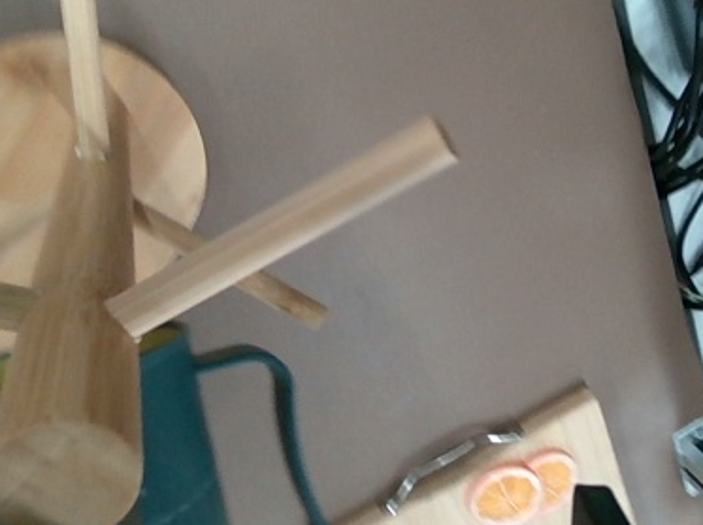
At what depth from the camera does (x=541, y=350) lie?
1.712 feet

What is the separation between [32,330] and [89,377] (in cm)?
2.6

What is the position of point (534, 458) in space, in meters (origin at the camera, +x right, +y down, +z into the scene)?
(0.137, 0.146, 0.539)

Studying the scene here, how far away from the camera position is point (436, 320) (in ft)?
1.592

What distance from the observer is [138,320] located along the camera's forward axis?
0.154 meters

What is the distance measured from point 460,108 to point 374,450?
24.5 centimetres

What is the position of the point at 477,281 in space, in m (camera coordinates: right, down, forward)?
(0.084, 0.012, 0.482)

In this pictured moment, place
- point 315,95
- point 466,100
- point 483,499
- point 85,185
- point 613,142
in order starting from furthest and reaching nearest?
point 483,499
point 613,142
point 466,100
point 315,95
point 85,185

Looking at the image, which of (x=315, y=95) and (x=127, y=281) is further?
(x=315, y=95)

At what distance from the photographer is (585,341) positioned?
530 mm

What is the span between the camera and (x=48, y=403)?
0.407 feet

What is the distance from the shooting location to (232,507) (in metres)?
0.500

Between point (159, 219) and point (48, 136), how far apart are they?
0.418 feet

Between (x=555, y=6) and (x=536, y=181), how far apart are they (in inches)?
4.26

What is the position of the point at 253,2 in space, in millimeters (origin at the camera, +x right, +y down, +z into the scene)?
(-50, -133, 375)

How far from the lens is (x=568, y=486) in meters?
0.560

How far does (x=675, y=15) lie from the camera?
434 millimetres

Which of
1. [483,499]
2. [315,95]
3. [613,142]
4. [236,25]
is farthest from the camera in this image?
[483,499]

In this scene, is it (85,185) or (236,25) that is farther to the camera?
(236,25)

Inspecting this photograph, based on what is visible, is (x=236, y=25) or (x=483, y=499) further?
(x=483, y=499)

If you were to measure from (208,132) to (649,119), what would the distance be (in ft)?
0.947

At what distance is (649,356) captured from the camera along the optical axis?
21.85 inches

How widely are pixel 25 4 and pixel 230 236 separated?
10.19 inches
